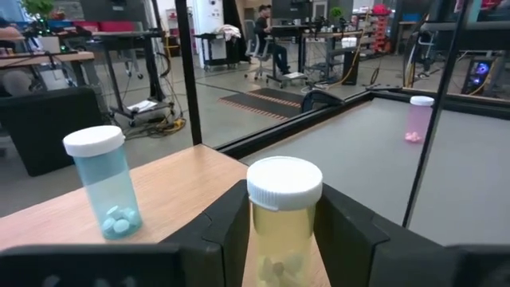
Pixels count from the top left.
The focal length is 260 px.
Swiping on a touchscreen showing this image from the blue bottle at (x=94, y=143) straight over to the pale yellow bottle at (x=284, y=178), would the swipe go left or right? right
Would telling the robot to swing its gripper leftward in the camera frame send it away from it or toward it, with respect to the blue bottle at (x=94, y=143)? toward it
